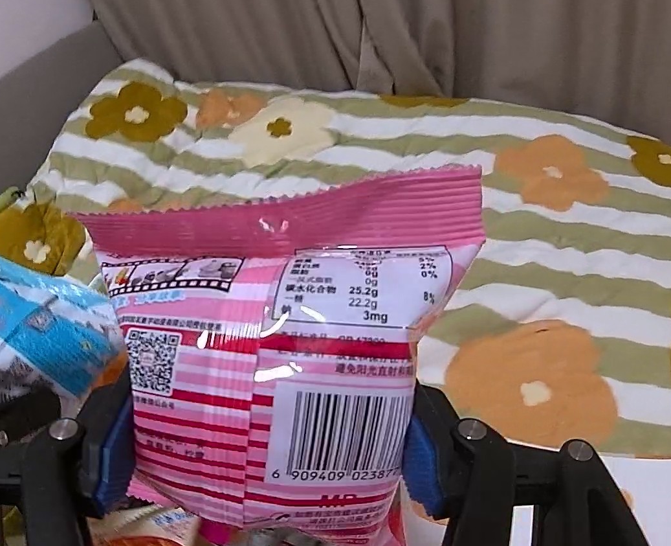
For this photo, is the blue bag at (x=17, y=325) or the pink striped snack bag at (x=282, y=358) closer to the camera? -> the pink striped snack bag
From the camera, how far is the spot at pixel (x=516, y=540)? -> 233 millimetres
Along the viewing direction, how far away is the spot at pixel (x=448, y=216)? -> 98 millimetres
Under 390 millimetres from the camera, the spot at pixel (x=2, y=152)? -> no
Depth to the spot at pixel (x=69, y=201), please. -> 763 millimetres
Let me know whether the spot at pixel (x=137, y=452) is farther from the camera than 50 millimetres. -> yes
